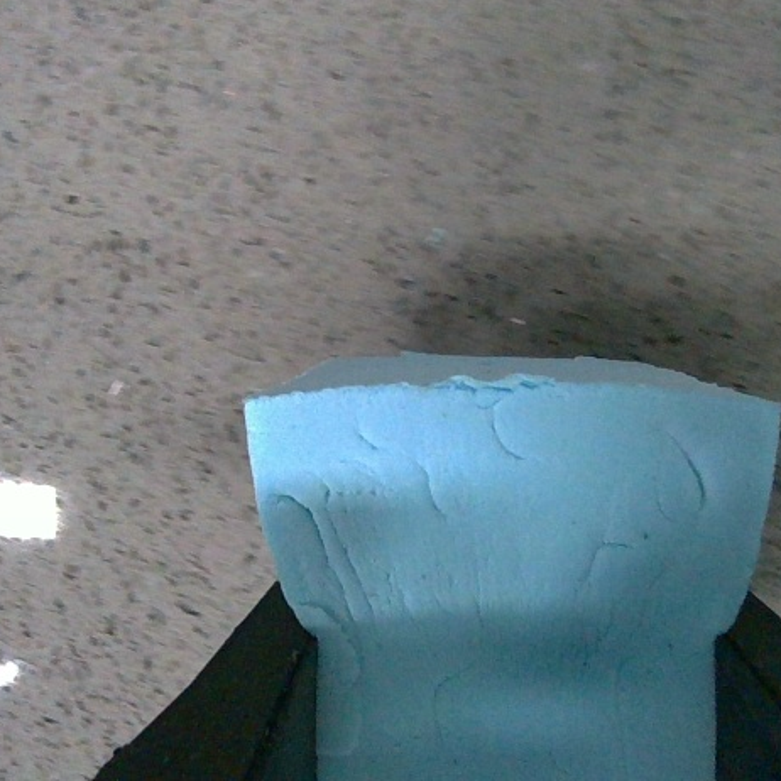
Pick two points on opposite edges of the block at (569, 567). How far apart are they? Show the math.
Real size ~ 5.1 cm
Endpoints: (278, 567), (753, 567)
Apparent size = 753 - 278 = 475 px
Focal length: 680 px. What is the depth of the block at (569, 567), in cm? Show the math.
Distance from the camera = focal length * real size / apparent size = 680 * 5.1 / 475 = 7.3 cm
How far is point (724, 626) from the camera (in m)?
0.07
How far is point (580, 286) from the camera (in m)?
0.14
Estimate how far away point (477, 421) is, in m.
0.07
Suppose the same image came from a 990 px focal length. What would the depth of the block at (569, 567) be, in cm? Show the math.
Distance from the camera = focal length * real size / apparent size = 990 * 5.1 / 475 = 10.6 cm
